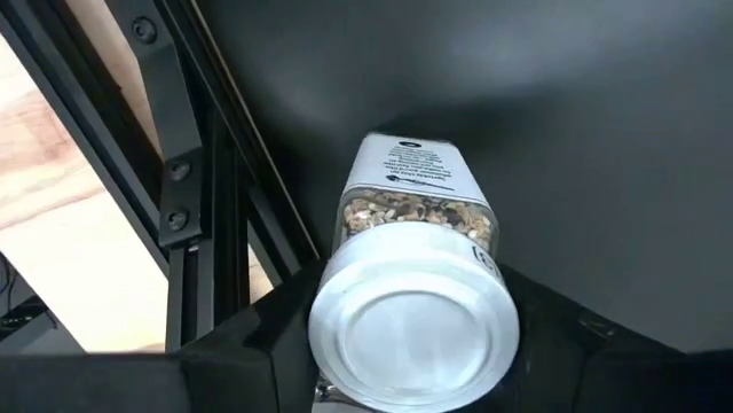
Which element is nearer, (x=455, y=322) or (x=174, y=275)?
(x=455, y=322)

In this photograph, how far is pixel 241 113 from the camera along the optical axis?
0.170 m

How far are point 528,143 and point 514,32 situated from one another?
4.8 centimetres

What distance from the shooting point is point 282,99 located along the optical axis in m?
0.170

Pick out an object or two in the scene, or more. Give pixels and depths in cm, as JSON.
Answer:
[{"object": "white-lidded spice jar", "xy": [415, 286], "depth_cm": 7.5}]

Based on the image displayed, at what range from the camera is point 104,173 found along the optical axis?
173mm

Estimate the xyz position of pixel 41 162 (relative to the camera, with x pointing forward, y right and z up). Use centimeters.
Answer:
(19.7, -17.6, 2.6)

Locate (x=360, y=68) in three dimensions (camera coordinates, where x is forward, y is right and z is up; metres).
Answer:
(0.161, -0.004, 0.062)

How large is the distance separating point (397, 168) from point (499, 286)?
0.171ft

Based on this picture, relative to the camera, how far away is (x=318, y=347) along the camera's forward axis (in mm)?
81

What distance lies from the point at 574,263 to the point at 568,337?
0.147 m

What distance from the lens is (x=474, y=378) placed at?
0.270ft

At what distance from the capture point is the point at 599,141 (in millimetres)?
165

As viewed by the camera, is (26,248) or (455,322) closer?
(455,322)

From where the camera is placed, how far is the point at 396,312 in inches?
3.06

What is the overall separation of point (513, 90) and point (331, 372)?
0.446 ft

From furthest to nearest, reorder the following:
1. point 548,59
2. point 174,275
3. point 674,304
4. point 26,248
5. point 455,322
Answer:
point 26,248
point 674,304
point 548,59
point 174,275
point 455,322

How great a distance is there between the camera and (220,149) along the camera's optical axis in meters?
0.145
